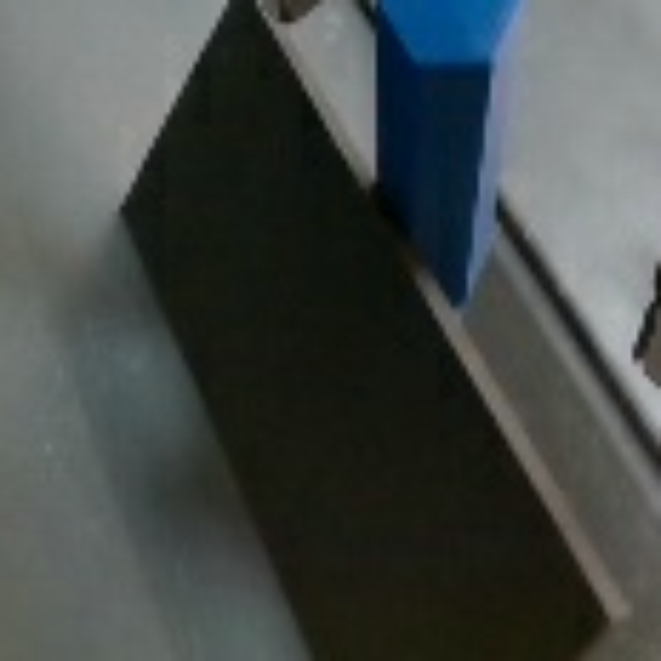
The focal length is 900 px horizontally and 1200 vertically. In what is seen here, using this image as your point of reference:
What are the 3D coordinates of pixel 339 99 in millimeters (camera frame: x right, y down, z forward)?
(4, -69, 357)

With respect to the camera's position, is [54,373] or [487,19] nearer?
[487,19]

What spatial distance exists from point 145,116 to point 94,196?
0.043m

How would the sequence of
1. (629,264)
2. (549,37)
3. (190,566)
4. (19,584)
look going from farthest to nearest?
1. (549,37)
2. (629,264)
3. (190,566)
4. (19,584)

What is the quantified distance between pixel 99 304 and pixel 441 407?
0.072 metres

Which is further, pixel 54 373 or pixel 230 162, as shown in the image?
pixel 230 162

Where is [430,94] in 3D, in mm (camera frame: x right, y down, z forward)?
(15, -27, 134)

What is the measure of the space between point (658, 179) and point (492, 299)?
214mm

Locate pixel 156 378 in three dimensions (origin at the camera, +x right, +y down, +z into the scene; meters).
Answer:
(-0.033, 0.007, 0.177)

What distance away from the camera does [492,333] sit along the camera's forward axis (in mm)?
225

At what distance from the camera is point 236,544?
16.4 centimetres

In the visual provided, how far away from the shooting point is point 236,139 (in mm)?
181

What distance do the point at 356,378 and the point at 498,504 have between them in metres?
0.032

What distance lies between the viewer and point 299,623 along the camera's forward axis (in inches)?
6.35

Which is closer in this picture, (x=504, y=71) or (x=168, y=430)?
(x=504, y=71)

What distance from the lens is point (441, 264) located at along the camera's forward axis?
16.6cm

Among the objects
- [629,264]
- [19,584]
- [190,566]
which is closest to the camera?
[19,584]

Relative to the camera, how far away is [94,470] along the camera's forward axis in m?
0.152

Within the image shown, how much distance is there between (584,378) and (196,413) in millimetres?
224

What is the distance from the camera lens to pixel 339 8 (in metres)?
0.444

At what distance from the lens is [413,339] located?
5.90 inches

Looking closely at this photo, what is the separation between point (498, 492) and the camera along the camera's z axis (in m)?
0.137

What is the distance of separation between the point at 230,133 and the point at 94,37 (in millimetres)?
81
